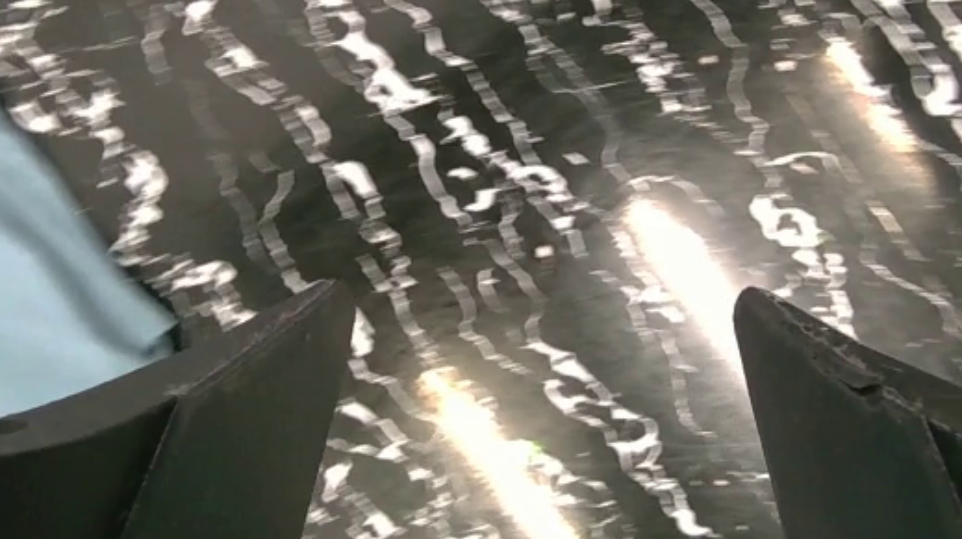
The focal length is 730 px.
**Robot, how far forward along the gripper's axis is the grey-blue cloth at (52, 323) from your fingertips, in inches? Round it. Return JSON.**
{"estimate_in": 5}

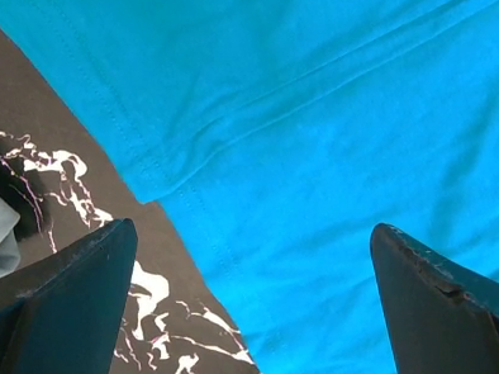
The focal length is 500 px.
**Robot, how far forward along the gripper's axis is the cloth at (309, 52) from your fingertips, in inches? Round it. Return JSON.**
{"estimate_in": 4}

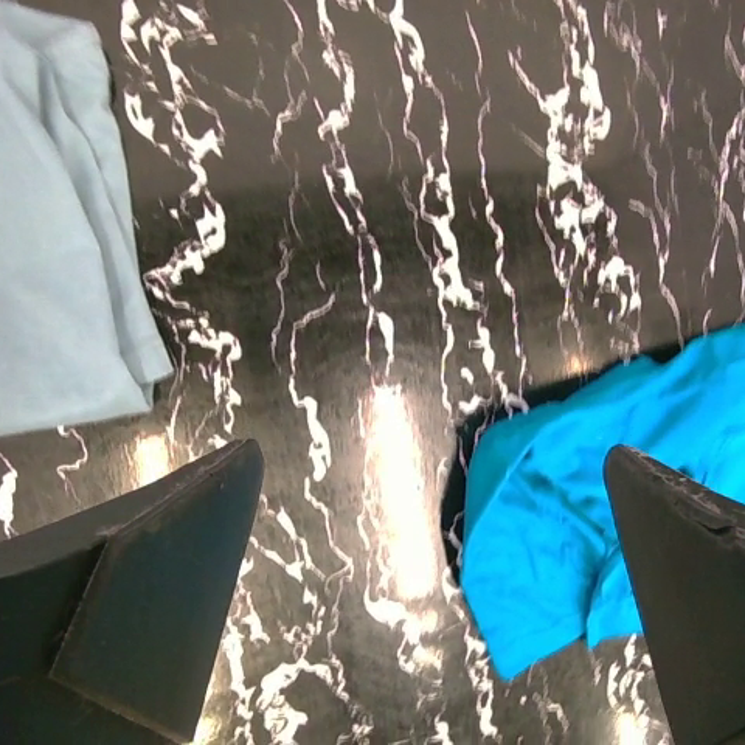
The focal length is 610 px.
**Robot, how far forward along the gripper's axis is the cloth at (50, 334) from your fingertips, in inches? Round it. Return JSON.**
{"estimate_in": 5}

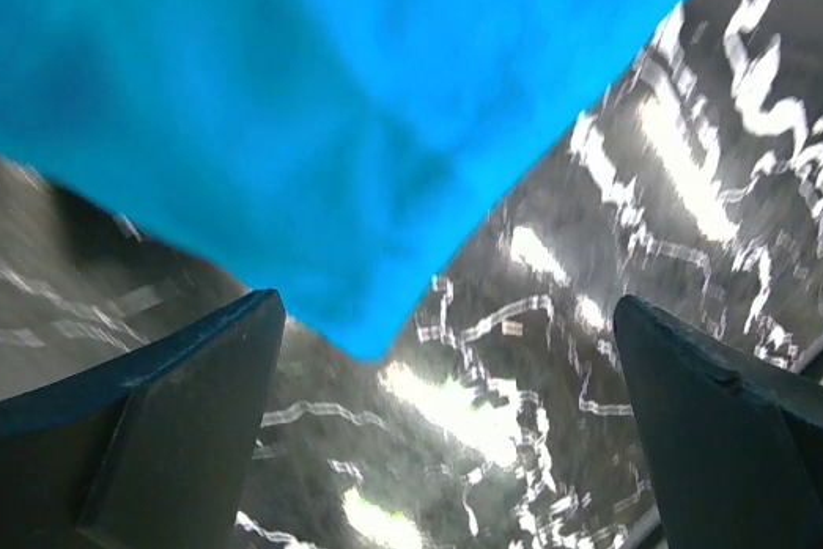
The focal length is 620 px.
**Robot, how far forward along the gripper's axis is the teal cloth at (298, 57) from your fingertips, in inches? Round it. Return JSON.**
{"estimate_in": 2}

